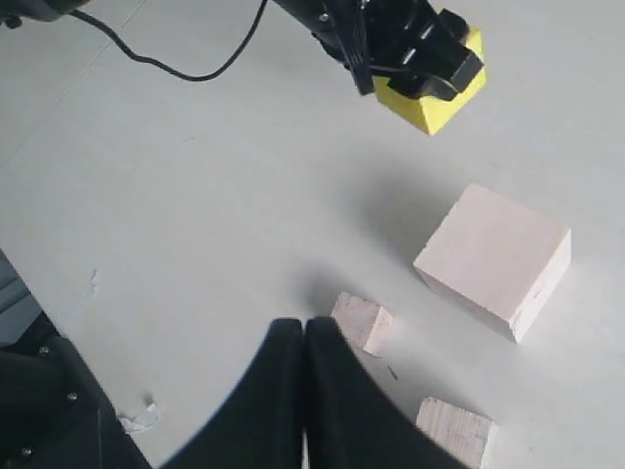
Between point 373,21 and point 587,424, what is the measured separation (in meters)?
0.327

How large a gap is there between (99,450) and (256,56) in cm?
48.2

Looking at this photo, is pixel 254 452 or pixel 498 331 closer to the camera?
pixel 254 452

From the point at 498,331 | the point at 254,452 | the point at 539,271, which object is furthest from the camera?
the point at 498,331

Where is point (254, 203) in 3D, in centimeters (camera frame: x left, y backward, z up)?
(6.4, -62.4, 3.5)

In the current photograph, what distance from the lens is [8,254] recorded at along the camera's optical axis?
75.6cm

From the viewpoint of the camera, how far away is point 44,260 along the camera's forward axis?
725mm

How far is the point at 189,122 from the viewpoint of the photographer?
0.711 meters

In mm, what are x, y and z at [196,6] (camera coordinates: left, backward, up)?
(167, -792, 328)

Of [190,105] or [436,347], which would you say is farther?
[190,105]

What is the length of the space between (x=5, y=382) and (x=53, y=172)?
0.344m

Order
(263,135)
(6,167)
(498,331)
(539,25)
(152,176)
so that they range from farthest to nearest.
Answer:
(6,167) → (152,176) → (263,135) → (539,25) → (498,331)

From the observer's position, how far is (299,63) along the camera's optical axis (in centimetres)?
67.3

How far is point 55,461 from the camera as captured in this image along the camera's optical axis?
22.91 inches

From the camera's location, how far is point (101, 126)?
2.550 ft

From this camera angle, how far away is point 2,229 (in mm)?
781

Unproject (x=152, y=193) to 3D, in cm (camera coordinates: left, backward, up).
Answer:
(19.7, -69.1, 5.0)

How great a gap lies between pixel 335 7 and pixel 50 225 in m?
0.578

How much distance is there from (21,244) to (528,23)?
26.55 inches

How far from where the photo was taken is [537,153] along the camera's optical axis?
1.696 feet

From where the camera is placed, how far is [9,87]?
0.907 m

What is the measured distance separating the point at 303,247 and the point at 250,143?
0.522ft

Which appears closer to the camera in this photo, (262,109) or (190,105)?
(262,109)
